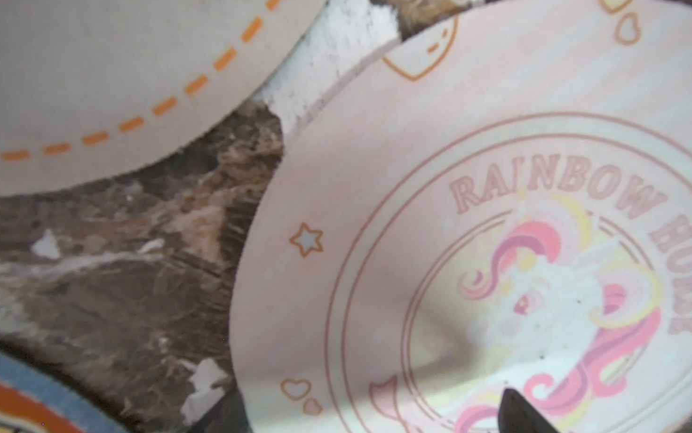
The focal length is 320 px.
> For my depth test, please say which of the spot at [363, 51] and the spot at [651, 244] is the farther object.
the spot at [651, 244]
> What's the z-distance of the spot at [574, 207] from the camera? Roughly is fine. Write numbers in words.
eight centimetres
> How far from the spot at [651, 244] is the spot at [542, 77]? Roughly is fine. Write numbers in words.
six centimetres
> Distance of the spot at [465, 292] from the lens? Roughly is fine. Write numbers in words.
nine centimetres
